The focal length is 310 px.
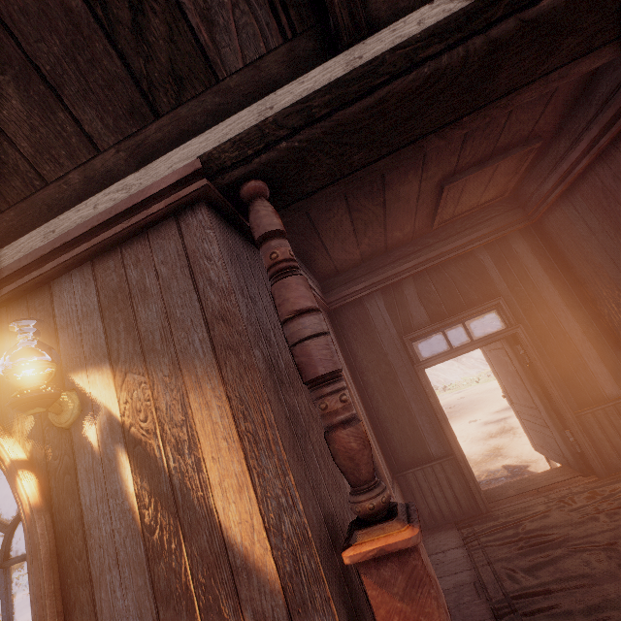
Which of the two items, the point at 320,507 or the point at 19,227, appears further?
the point at 19,227

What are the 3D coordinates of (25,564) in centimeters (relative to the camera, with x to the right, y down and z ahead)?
(-1730, 1541, 1886)

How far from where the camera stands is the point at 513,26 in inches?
68.1

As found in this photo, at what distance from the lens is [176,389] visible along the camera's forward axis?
70.4 inches

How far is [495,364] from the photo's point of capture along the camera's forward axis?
609cm

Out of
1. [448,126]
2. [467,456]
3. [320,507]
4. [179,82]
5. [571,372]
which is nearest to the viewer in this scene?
[320,507]

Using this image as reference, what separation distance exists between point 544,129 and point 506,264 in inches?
80.7

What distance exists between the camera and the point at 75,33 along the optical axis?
188 centimetres

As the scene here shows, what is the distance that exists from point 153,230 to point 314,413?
5.63 ft

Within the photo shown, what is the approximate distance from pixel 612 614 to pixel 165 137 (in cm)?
493

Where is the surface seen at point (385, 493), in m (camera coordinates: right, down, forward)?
(0.37, 0.90, 1.53)

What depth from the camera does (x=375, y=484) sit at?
1543 mm

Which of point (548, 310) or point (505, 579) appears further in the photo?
point (548, 310)

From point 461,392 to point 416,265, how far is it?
22238 mm

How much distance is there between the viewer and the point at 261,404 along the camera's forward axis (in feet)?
5.40

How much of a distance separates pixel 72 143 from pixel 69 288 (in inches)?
40.1

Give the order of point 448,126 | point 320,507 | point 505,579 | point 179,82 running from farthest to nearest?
point 505,579 → point 448,126 → point 179,82 → point 320,507

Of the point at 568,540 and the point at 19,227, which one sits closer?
the point at 19,227

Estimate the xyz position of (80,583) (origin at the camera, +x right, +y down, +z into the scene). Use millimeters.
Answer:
(-1268, 1503, 1709)

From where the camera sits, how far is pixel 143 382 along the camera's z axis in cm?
185

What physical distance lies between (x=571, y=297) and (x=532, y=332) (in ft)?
2.62

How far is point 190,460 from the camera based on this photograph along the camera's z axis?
1.68 metres

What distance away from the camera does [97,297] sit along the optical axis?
2.06m
